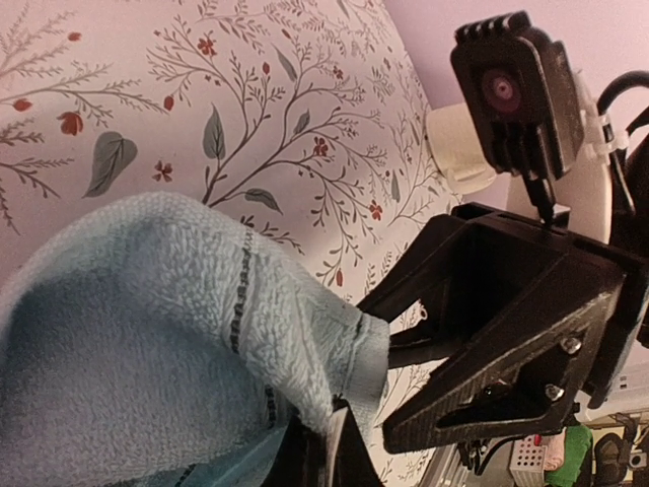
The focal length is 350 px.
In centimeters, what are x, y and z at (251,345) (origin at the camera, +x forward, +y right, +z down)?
(7.7, -1.6, 2.5)

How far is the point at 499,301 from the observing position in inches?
5.00

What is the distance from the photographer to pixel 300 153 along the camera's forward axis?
8.82 inches

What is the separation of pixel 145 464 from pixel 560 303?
0.463 feet

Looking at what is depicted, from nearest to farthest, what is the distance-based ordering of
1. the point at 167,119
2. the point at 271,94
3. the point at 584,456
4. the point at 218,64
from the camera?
the point at 167,119
the point at 218,64
the point at 271,94
the point at 584,456

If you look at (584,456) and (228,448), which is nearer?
(228,448)

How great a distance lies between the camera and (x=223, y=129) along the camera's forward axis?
0.178 meters

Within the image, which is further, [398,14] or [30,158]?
[398,14]

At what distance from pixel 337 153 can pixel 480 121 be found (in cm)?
15.3

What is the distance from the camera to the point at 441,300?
135mm

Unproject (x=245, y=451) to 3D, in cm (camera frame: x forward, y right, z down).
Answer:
(9.3, -2.4, 6.7)

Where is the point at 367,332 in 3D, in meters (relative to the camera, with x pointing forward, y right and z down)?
(0.102, 0.014, 0.029)

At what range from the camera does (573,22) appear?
329 mm

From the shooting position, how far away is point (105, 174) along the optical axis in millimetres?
126

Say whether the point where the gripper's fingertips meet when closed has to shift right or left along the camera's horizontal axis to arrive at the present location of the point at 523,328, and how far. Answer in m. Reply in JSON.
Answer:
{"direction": "right", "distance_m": 0.057}

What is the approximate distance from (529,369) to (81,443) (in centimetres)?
15.9

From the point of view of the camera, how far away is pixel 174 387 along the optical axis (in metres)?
0.089

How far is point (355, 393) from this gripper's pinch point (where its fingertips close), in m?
0.012

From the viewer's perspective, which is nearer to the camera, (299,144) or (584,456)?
(299,144)

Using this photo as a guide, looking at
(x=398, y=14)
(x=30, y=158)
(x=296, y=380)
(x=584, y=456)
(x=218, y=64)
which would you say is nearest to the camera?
(x=296, y=380)

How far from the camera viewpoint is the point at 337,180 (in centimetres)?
25.0

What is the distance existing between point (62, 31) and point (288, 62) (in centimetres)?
15.9

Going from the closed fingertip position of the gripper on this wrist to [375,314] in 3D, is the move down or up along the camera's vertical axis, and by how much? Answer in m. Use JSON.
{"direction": "up", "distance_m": 0.027}

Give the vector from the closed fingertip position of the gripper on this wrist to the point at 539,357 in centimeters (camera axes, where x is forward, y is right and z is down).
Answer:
(0.7, 7.7, -1.0)

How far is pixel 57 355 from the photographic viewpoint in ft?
0.285

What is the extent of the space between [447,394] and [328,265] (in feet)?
0.484

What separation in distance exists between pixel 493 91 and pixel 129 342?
138 mm
